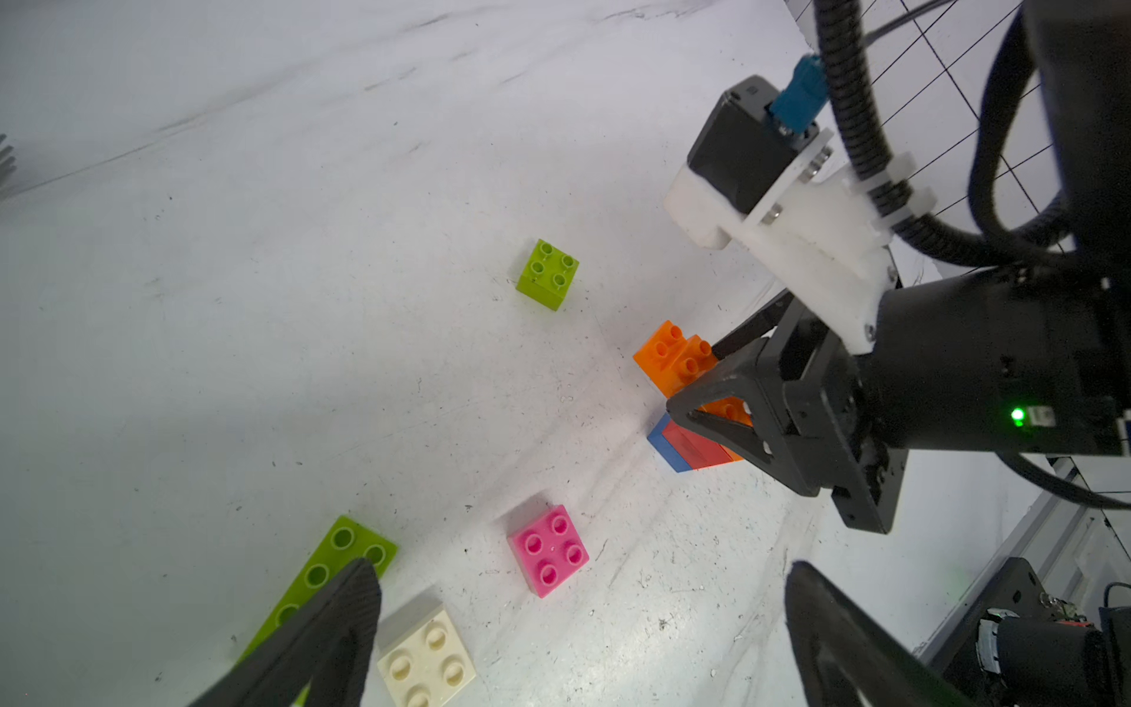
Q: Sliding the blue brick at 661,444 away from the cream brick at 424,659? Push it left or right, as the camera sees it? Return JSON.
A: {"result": "right"}
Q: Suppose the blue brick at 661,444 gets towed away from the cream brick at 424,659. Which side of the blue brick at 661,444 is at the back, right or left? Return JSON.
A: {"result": "left"}
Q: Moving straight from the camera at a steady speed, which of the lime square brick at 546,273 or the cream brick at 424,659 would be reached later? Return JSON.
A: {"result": "the lime square brick"}
